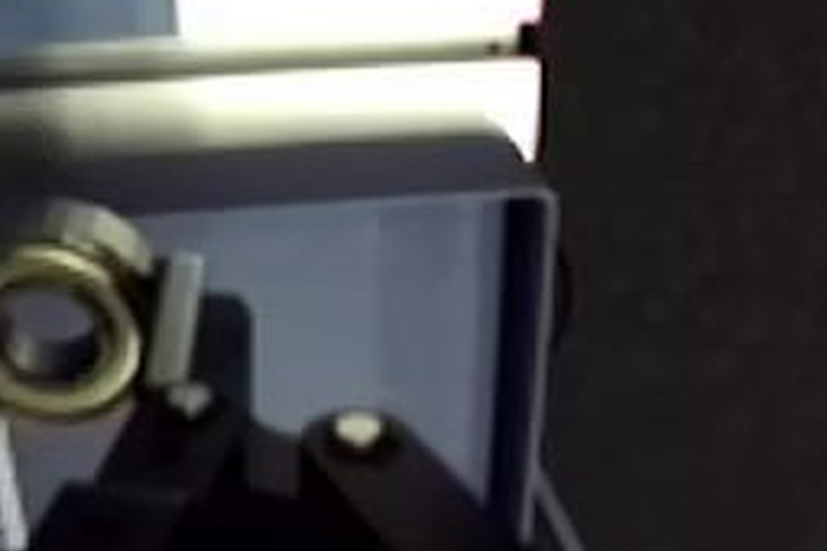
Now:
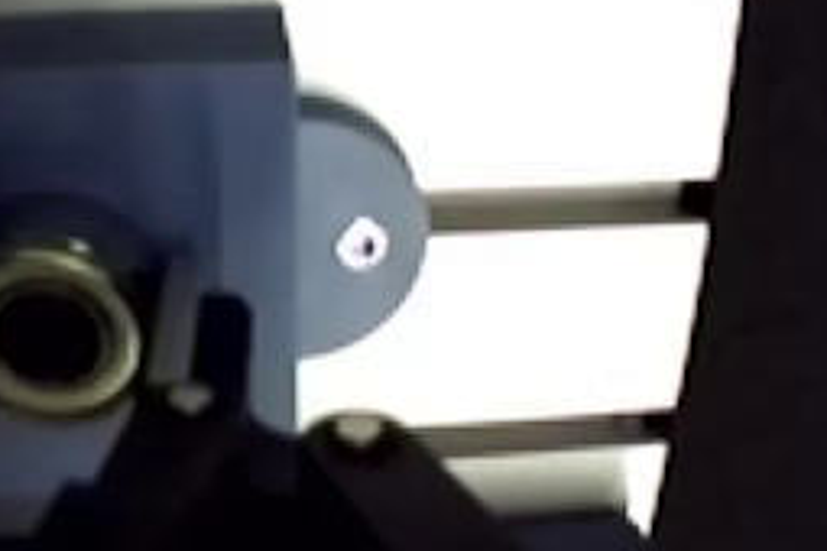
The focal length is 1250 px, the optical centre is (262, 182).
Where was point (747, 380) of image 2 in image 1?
[717, 346]
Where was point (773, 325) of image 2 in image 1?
[740, 288]
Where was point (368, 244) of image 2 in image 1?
out of view
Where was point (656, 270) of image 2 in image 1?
out of view
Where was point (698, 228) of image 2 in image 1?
out of view
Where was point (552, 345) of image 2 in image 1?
out of view
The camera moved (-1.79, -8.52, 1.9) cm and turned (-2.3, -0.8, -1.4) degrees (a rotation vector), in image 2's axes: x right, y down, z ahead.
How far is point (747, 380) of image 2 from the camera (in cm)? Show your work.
In image 1: (717, 346)
Lens distortion: too large to triangulate
Estimated depth ≈ 140.6 cm
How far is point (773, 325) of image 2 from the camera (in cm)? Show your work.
In image 1: (740, 288)
Lens distortion: too large to triangulate
Estimated depth ≈ 137.3 cm
